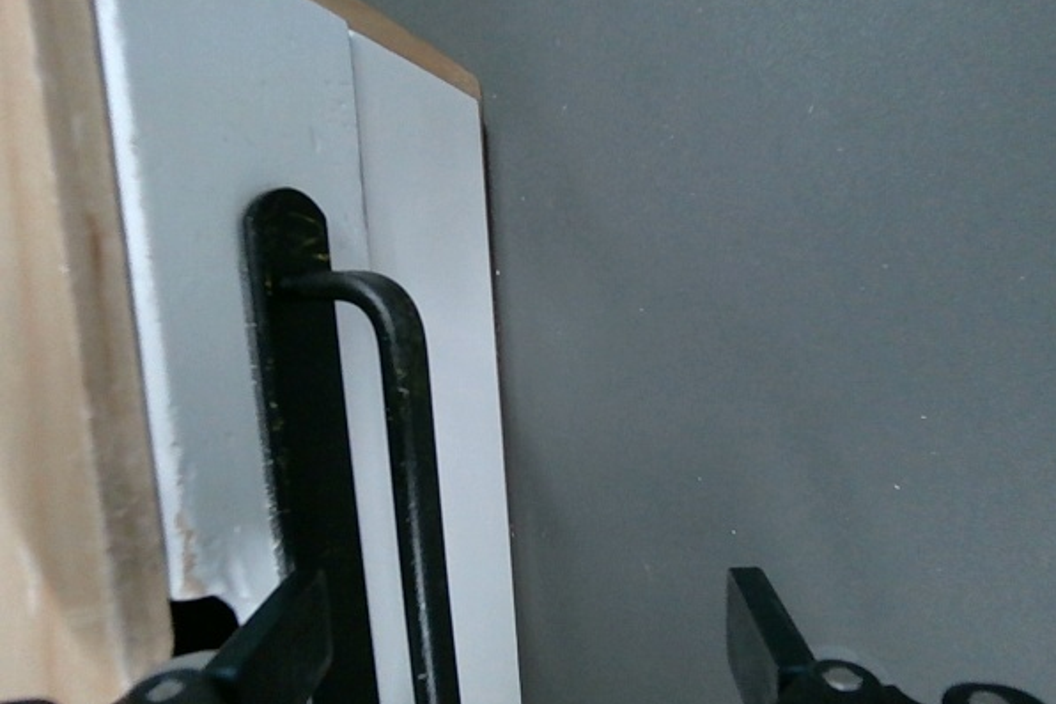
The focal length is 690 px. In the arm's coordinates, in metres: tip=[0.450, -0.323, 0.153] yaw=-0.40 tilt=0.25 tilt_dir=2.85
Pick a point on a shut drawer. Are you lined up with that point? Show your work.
Shut drawer: at (426, 277)
Going straight down, the gripper lands at: (637, 449)
Offset right in the image ≈ -0.063 m
Offset up in the image ≈ 0.081 m
Image right, in the arm's axes = (cos(yaw), sin(yaw)) = (cos(-0.40), sin(-0.40)) = (0.921, -0.389)
Image up, in the arm's axes = (-sin(yaw), cos(yaw)) = (0.389, 0.921)
Move = offset right × image right + offset up × image up = -0.063 × (0.921, -0.389) + 0.081 × (0.389, 0.921) = (-0.027, 0.099) m
Goal = tip + move = (0.450, -0.323) + (-0.027, 0.099) = (0.423, -0.224) m
Distance to move = √((-0.027)² + 0.099²) = 0.103 m
Lined up (within 0.02 m)? 0.103 ≥ 0.02, so no
